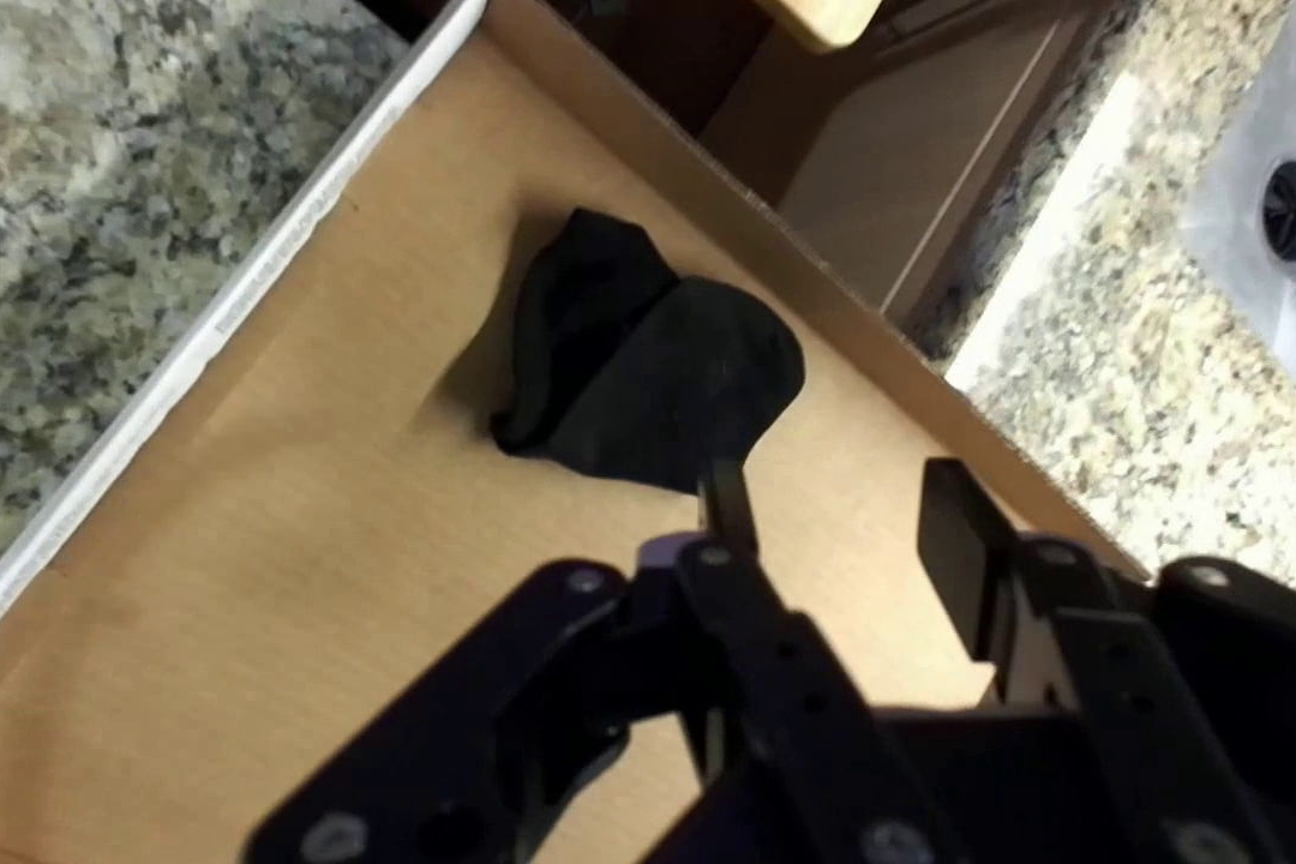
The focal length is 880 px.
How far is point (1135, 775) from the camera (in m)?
0.076
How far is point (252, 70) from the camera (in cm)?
29.4
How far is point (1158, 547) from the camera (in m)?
0.500
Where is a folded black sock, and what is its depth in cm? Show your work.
Pixel: (679, 372)
Edges: (512, 321), (793, 400)
Size in pixels = √((793 − 512)² + (400 − 321)²) = 292 px
Actual size ≈ 12.0 cm
Distance = focal length × actual size / size in pixels = 880 × 12.0 / 292 = 36.2 cm
